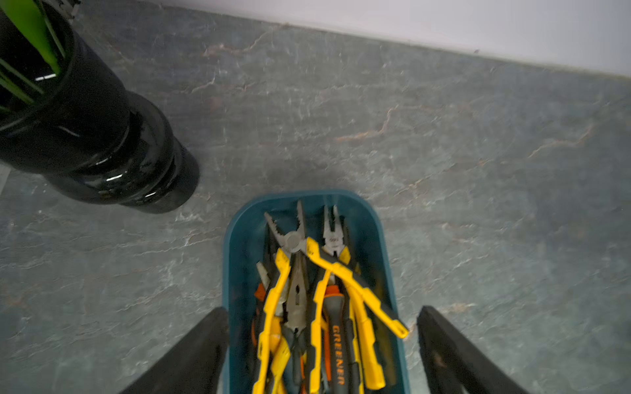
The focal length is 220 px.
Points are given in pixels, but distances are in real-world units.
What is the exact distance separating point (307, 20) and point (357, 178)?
0.283 m

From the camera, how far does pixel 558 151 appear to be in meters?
0.381

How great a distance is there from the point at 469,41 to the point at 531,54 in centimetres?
13.1

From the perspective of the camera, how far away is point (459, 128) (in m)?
0.367

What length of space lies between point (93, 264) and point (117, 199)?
0.119m

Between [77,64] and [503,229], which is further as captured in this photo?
[503,229]

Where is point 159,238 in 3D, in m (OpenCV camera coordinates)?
(-0.195, 0.051, 0.272)

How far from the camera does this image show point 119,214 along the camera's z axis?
0.273 meters

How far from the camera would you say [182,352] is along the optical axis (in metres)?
0.075

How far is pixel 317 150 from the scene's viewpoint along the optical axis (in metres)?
0.326

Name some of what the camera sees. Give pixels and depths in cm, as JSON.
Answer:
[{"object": "pliers", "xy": [320, 300], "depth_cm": 22.0}, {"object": "box", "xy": [234, 259], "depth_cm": 22.6}]

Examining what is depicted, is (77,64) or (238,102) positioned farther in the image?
(238,102)

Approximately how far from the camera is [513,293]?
307 millimetres

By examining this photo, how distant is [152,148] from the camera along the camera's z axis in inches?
8.03

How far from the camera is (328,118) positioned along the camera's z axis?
13.44 inches

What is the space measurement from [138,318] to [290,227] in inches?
7.61

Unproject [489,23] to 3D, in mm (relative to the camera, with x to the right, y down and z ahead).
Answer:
(295, -276, 381)

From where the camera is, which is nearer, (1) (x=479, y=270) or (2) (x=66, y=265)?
(2) (x=66, y=265)
